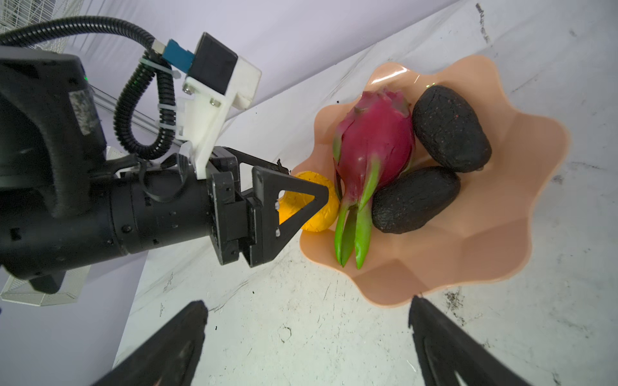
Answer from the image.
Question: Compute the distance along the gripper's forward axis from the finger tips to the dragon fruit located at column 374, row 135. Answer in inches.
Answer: 6.3

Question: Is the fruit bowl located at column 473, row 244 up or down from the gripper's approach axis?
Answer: down

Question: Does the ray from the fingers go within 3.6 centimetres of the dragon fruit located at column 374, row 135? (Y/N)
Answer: N

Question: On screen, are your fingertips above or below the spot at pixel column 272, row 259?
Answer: below

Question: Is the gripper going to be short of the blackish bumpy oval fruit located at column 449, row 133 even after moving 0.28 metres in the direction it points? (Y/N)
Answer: N

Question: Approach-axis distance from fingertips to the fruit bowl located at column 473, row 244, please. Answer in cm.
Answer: 8.8

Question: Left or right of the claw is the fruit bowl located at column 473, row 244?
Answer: right

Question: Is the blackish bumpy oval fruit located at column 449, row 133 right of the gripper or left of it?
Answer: right

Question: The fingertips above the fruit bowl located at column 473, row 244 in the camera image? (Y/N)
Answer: N

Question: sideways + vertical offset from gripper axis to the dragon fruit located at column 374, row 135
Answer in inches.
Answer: right 2.7, up 1.4

